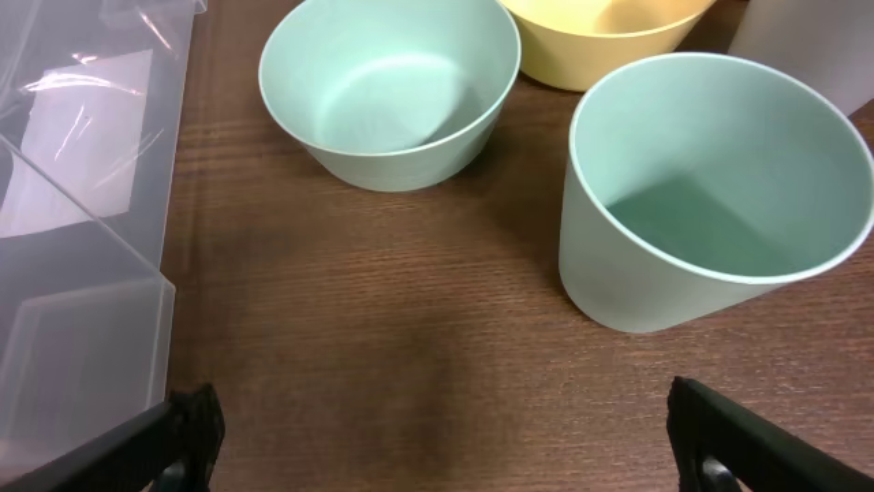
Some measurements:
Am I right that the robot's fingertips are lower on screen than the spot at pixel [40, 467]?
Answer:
no
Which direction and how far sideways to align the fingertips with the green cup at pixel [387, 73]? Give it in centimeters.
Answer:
2.8 to the left
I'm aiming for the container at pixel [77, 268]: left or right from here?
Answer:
left
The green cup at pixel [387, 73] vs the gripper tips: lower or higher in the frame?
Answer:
higher
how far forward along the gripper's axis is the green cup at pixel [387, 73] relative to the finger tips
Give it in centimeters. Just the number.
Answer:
19.9
